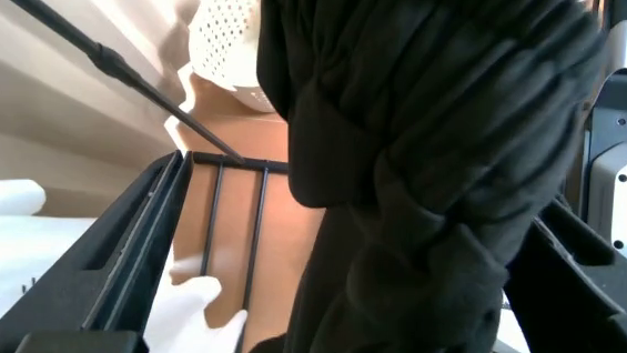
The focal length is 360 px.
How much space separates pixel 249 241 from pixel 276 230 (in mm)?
105

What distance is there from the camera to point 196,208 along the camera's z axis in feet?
4.236

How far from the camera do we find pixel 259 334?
1198 millimetres

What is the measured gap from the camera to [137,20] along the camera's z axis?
991mm

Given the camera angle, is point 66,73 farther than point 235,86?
No

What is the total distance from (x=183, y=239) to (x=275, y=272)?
0.357m

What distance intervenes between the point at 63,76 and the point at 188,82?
0.644 meters

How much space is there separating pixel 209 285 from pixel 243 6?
36.10 inches

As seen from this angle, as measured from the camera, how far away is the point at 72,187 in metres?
0.758

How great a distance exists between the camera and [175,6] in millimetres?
1203

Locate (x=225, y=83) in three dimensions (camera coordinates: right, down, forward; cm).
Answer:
(-25.1, -26.5, 101.8)

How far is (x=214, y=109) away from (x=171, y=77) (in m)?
0.189

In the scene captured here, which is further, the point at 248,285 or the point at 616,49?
the point at 248,285

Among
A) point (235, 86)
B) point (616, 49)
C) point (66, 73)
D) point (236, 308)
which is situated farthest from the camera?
point (236, 308)

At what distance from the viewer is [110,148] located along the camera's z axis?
0.985 m

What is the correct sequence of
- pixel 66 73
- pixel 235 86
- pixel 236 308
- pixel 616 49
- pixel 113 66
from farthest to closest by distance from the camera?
1. pixel 236 308
2. pixel 235 86
3. pixel 66 73
4. pixel 113 66
5. pixel 616 49

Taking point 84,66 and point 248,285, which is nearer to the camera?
point 84,66

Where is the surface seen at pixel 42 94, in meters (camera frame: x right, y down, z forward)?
(-0.533, -0.161, 0.676)

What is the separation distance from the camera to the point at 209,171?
1306 millimetres

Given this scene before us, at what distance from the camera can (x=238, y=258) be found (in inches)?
48.97

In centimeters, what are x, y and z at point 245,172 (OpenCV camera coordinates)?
(-24.4, -1.4, 128.6)

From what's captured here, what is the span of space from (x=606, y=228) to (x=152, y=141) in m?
1.103

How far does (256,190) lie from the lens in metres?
1.273
